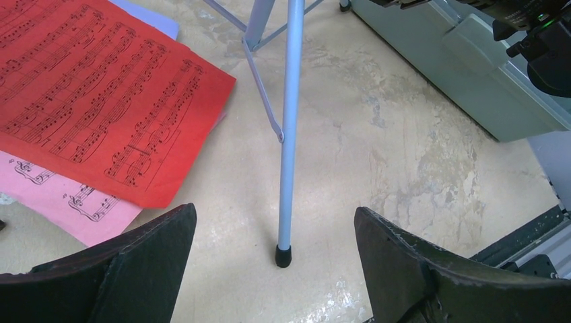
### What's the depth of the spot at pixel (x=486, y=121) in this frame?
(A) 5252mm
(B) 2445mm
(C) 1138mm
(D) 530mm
(D)

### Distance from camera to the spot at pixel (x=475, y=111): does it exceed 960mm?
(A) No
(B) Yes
(A)

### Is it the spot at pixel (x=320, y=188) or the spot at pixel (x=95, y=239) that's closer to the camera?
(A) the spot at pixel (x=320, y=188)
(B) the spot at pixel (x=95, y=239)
(B)

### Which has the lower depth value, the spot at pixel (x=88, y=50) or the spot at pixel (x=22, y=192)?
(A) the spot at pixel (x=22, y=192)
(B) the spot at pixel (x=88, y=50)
(A)

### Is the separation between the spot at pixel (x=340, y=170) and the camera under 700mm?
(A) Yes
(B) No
(A)

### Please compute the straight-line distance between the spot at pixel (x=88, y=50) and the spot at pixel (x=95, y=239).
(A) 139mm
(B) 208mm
(B)

